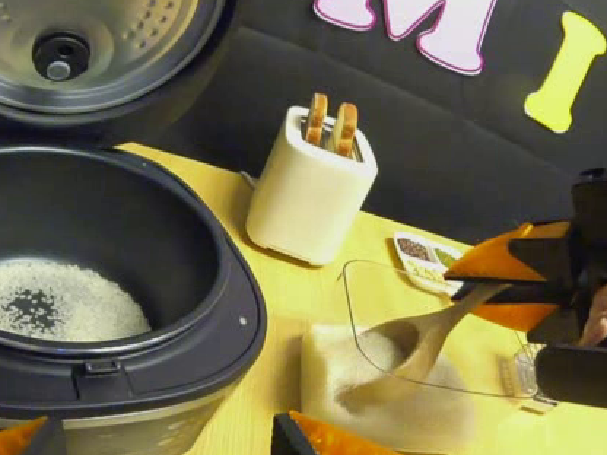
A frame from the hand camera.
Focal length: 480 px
Prompt: how far is the spot at [48, 325] from the spot at [232, 352] in real life
Response: I'd say 15.5 cm.

Prompt: how far is the spot at [527, 441] from the spot at [19, 6] in real life
Response: I'd say 69.1 cm.

Prompt: how far is the spot at [377, 89] from the spot at [59, 285] in real life
Response: I'd say 69.0 cm.

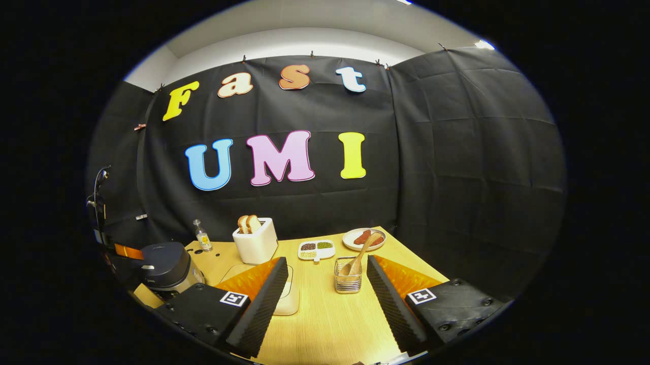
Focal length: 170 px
Prompt: how far is the spot at [223, 168] from the spot at [218, 262] in real life
Response: I'd say 55.7 cm.

Prompt: how far is the spot at [234, 104] from the spot at [443, 184] in real life
Response: I'd say 138.4 cm.

Prompt: how far is the spot at [256, 91] from the spot at [331, 148] in real life
Response: I'd say 62.6 cm.

